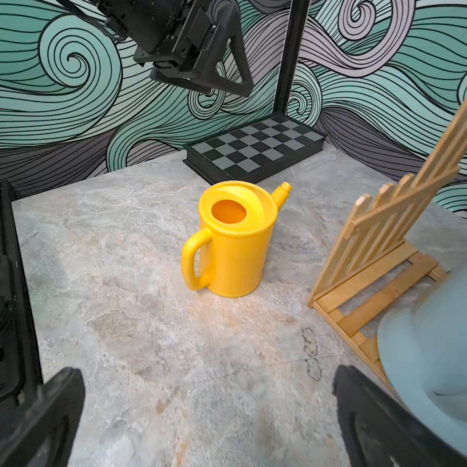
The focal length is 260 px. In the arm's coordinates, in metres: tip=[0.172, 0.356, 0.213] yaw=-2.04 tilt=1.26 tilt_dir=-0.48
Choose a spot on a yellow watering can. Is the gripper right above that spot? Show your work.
Yellow watering can: pixel (239, 209)
Where the gripper would land: (199, 465)
Offset right in the picture ≈ 0.046 m
Offset up in the picture ≈ 0.219 m
Picture right, in the arm's axes = (cos(yaw), sin(yaw)) = (cos(-2.04), sin(-2.04)) = (-0.452, -0.892)
Picture up, in the arm's axes = (-sin(yaw), cos(yaw)) = (0.892, -0.452)
Move = offset right × picture right + offset up × picture up = 0.046 × (-0.452, -0.892) + 0.219 × (0.892, -0.452) = (0.175, -0.140) m
Goal = tip + move = (0.172, 0.356) + (0.175, -0.140) = (0.347, 0.216) m
Length of the move = √(0.175² + (-0.140)²) = 0.224 m
Lined up (within 0.02 m)? 0.224 ≥ 0.02, so no
